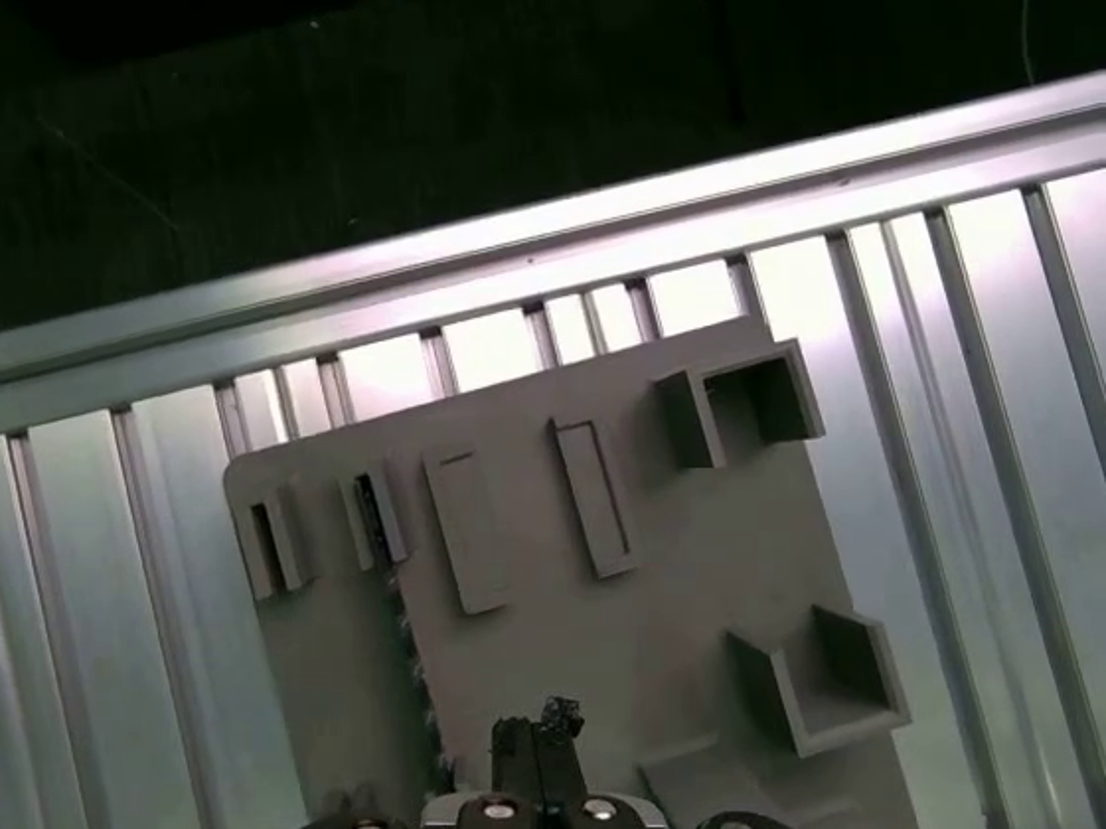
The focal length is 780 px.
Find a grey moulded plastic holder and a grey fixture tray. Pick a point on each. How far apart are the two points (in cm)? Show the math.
Grey moulded plastic holder: pixel (822, 689), depth ~ 26.9 cm
Grey fixture tray: pixel (573, 531), depth ~ 28.1 cm
Difference across the image ~ 10.1 cm
Depth difference = 28.1 - 26.9 = 1.2 cm
Distance = sqrt(difference across the image**2 + depth difference**2) = sqrt(10.1**2 + 1.2**2) = 10.2 cm
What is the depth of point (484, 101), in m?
1.11
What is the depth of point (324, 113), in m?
1.11
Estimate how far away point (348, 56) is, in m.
1.12
